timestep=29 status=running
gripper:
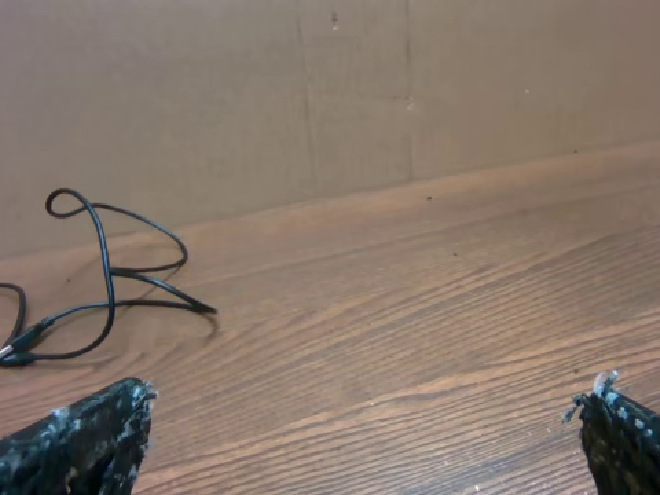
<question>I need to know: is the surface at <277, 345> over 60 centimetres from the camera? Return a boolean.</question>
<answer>False</answer>
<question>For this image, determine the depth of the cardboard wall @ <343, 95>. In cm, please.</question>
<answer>60 centimetres</answer>
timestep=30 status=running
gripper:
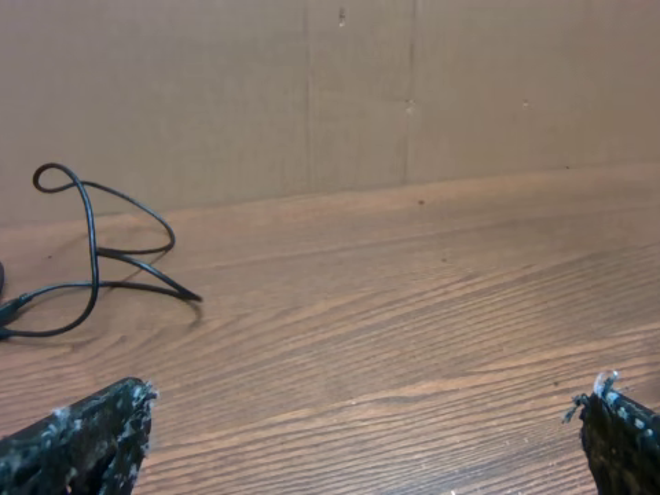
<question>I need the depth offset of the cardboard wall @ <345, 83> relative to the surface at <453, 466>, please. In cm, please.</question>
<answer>32 centimetres</answer>
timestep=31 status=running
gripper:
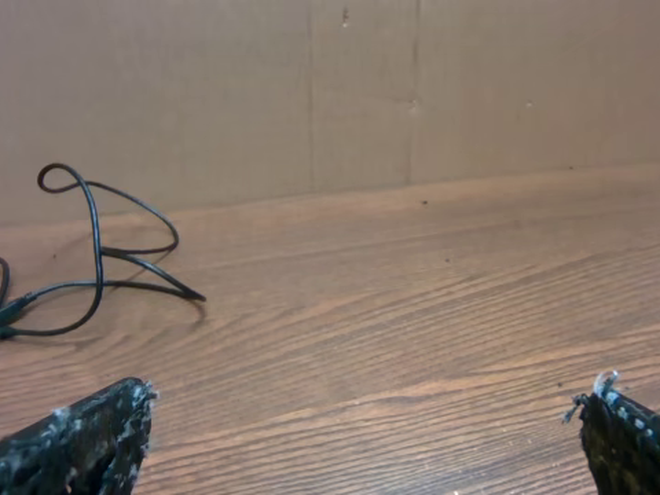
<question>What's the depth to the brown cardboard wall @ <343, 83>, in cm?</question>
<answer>59 centimetres</answer>
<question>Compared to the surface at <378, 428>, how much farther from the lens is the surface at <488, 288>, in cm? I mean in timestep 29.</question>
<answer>12 centimetres</answer>
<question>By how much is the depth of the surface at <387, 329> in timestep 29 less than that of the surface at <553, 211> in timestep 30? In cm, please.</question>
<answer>20 centimetres</answer>
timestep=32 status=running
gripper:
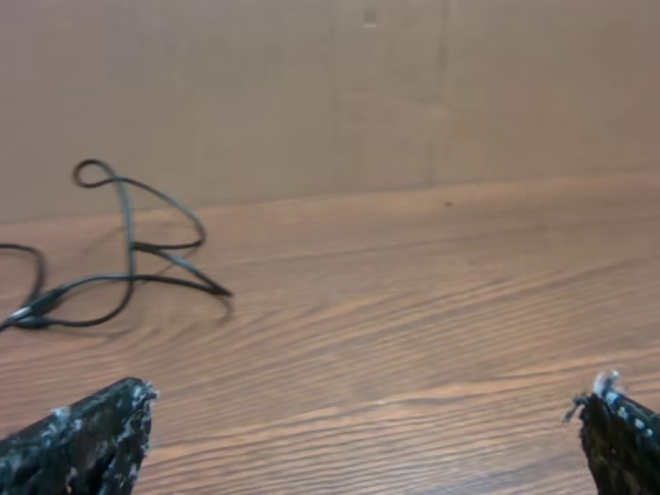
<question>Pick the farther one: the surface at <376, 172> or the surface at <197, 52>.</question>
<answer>The surface at <376, 172></answer>
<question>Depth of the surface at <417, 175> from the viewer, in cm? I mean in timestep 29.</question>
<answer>67 centimetres</answer>
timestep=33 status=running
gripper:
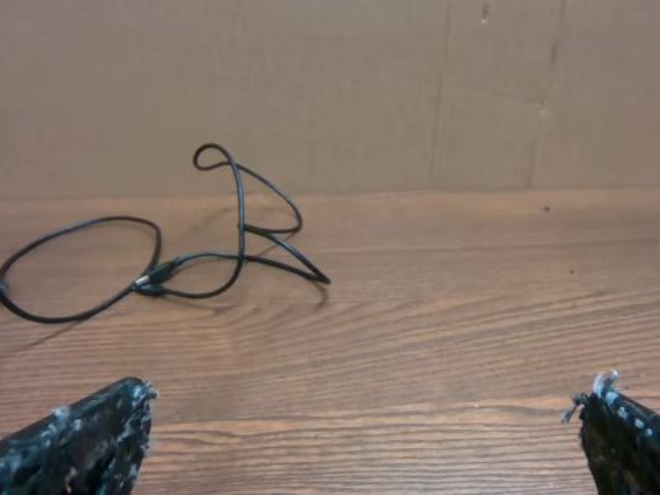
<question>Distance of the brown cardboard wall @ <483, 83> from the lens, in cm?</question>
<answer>56 centimetres</answer>
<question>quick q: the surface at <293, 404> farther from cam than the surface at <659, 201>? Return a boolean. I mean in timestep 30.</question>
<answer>False</answer>
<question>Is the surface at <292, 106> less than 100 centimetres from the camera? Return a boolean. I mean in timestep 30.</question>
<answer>True</answer>
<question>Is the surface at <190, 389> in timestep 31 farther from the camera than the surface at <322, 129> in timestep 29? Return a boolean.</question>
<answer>False</answer>
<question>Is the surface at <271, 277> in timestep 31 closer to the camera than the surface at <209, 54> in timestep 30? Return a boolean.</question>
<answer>True</answer>
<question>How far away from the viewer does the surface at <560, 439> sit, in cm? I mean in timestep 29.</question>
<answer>27 centimetres</answer>
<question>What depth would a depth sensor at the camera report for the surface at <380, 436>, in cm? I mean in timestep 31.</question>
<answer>29 centimetres</answer>
